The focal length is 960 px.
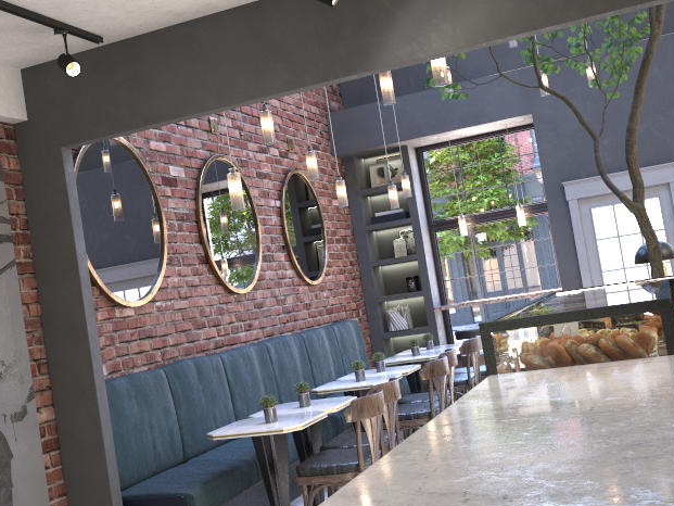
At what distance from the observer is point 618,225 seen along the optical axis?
10.2 metres

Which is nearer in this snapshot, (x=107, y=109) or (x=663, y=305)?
(x=663, y=305)

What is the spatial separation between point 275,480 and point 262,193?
3755 millimetres

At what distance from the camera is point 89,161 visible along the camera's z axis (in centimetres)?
611

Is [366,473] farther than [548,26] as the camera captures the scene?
No

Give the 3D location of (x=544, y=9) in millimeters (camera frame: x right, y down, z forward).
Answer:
(944, -1117, 4511)

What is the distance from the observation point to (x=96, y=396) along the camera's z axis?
5285 millimetres

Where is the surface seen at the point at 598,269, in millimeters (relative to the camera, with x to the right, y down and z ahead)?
(2686, 173, 10213)

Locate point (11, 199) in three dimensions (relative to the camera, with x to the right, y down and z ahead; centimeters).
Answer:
(-184, -30, 532)

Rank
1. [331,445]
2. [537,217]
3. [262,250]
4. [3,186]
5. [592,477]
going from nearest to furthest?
[592,477], [3,186], [331,445], [262,250], [537,217]

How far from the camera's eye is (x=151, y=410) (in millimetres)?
6020

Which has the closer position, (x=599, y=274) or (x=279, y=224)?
(x=279, y=224)

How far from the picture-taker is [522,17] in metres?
4.54

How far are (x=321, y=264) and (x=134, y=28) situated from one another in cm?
528

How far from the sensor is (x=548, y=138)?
34.0ft

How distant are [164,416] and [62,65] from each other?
97.7 inches

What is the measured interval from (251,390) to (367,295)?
4.04 metres

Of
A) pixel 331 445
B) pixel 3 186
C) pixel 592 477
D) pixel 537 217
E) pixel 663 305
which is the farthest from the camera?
pixel 537 217

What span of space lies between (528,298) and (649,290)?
26.0 feet

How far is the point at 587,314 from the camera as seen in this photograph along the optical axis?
2711 millimetres

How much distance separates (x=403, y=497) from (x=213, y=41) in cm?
401

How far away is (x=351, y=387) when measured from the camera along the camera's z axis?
23.4ft

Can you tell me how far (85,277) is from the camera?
5359mm
